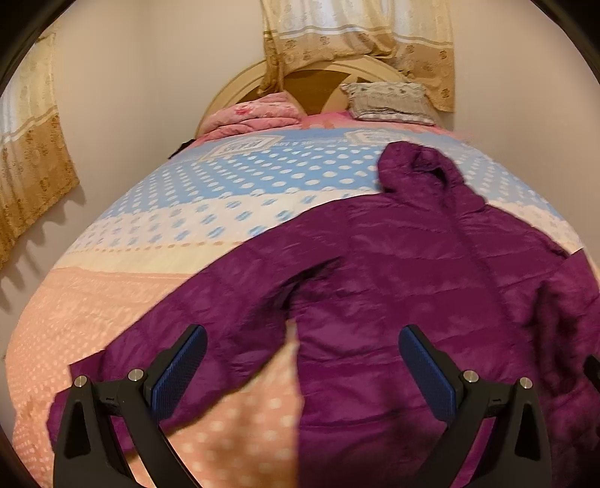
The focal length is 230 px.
the bed located at <157, 233> vs the spot at pixel <451, 137> nearer camera:
bed located at <157, 233>
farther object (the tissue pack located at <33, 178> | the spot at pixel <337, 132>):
No tissue pack visible
